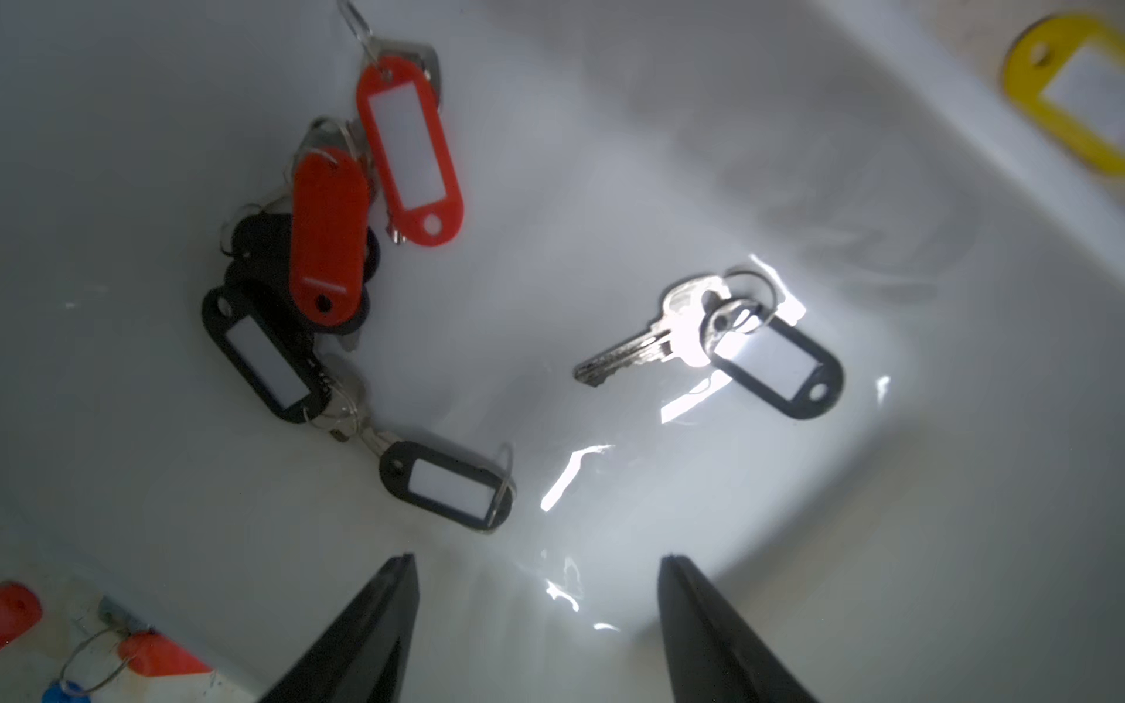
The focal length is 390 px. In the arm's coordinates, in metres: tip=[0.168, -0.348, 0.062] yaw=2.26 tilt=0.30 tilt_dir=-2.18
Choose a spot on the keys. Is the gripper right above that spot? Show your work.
Keys: pixel (640, 350)
Where the gripper would land: (561, 475)
Error right in the picture ≈ 0.026 m
Error up in the picture ≈ 0.044 m
Picture right, in the arm's axes = (cos(yaw), sin(yaw)) = (cos(2.26), sin(2.26)) = (-0.636, 0.772)
Picture up, in the arm's axes = (-sin(yaw), cos(yaw)) = (-0.772, -0.636)
Move = error right * picture right + error up * picture up = 0.026 * (-0.636, 0.772) + 0.044 * (-0.772, -0.636) = (-0.051, -0.008) m
New position = tip + move = (0.168, -0.348) + (-0.051, -0.008) = (0.117, -0.356) m
Length of the move = sqrt((-0.051)^2 + (-0.008)^2) = 0.052 m
Lined up (within 0.02 m)? 0.052 >= 0.02, so no
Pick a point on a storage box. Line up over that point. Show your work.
Storage box: pixel (730, 183)
Where the gripper would land: (561, 475)
Error right in the picture ≈ 0.051 m
Error up in the picture ≈ 0.092 m
Picture right, in the arm's axes = (cos(yaw), sin(yaw)) = (cos(2.26), sin(2.26)) = (-0.636, 0.772)
Picture up, in the arm's axes = (-sin(yaw), cos(yaw)) = (-0.772, -0.636)
Move = error right * picture right + error up * picture up = 0.051 * (-0.636, 0.772) + 0.092 * (-0.772, -0.636) = (-0.103, -0.019) m
New position = tip + move = (0.168, -0.348) + (-0.103, -0.019) = (0.065, -0.367) m
Length of the move = sqrt((-0.103)^2 + (-0.019)^2) = 0.105 m
Lined up to begin with (within 0.02 m)? 0.105 >= 0.02, so no
